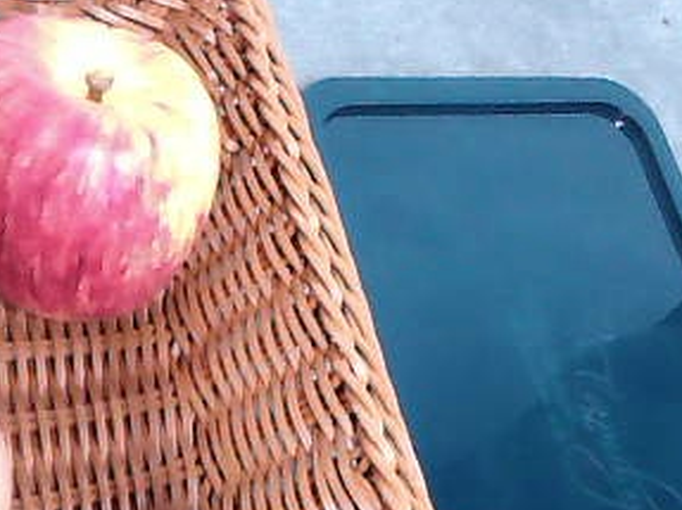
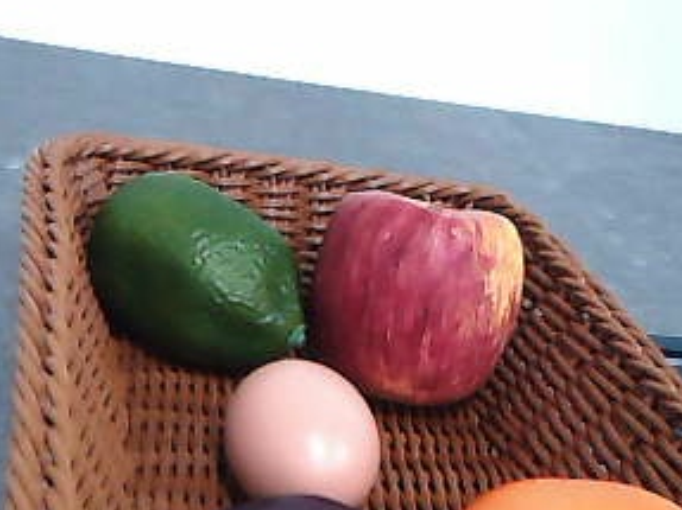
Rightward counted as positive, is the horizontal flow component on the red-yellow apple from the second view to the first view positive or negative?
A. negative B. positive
A. negative
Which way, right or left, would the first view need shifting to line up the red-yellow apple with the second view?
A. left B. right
B. right
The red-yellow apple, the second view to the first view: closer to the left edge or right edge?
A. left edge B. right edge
A. left edge
